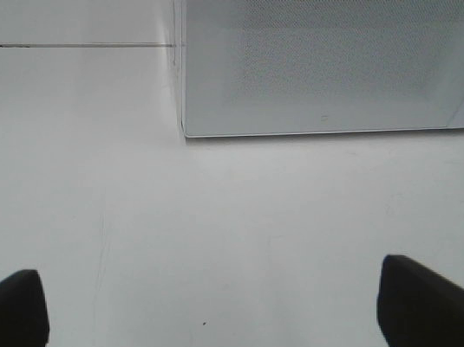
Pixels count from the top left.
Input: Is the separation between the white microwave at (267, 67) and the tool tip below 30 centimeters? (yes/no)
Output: No.
